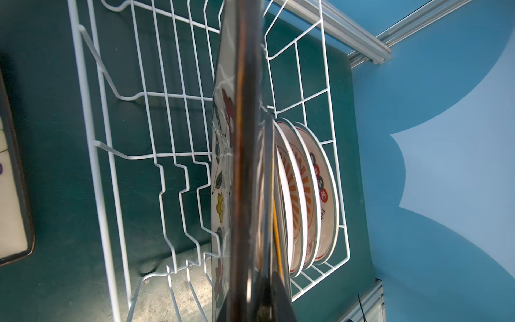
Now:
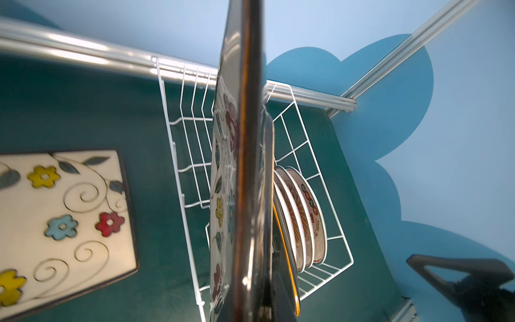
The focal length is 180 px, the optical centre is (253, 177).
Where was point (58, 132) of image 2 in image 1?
out of view
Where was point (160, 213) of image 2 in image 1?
[83, 163]
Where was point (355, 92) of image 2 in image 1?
[393, 36]
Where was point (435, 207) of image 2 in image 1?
[445, 200]
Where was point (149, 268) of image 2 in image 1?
[61, 248]
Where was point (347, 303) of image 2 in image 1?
[325, 286]
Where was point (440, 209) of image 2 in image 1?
[449, 204]
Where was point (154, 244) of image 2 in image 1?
[71, 210]
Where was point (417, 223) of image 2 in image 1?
[416, 213]
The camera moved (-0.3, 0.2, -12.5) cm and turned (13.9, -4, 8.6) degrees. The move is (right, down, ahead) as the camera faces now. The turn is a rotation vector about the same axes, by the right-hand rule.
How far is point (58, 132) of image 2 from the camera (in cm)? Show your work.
Same point in image 1: out of view, so can't triangulate
Depth ≈ 30.5 cm
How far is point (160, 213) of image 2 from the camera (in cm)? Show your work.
Same point in image 1: (83, 163)
Lens distortion: small
With the camera's turn undone = (83, 163) rotated by (-13.9, 4, -8.6) degrees = (104, 230)
Shift in x = 104 - 160 = -56 px
Pixels from centre = 104 - 253 = -149 px
Depth = (focal length × move right - pixels from centre × move ahead) / shift = (180 × (-0.3) - (-149) × (-12.5)) / (-56) = (-54 - 1862.5) / (-56) = -1916.5 / (-56) = 34.2 cm
